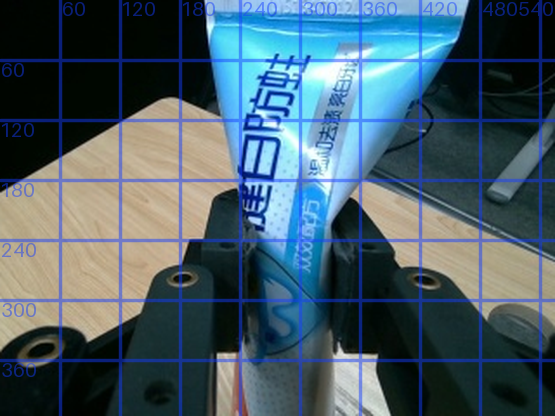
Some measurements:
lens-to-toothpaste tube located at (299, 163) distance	0.08 m
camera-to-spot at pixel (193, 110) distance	0.57 m
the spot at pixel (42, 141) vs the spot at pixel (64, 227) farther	the spot at pixel (42, 141)
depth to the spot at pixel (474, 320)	0.06 m
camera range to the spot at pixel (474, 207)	1.26 m
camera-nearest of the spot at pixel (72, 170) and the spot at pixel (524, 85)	the spot at pixel (72, 170)
